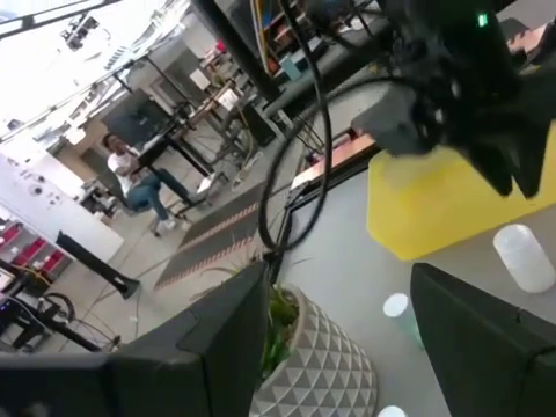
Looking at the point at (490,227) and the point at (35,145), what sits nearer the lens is the point at (490,227).
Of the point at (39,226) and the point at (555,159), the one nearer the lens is the point at (555,159).
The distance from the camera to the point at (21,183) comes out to 4.9 meters.
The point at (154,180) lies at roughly 4.5 meters from the camera.
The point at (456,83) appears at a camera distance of 0.2 meters.
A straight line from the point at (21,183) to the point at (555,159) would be 5.7 meters long.
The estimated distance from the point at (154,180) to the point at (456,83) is 4.6 meters.
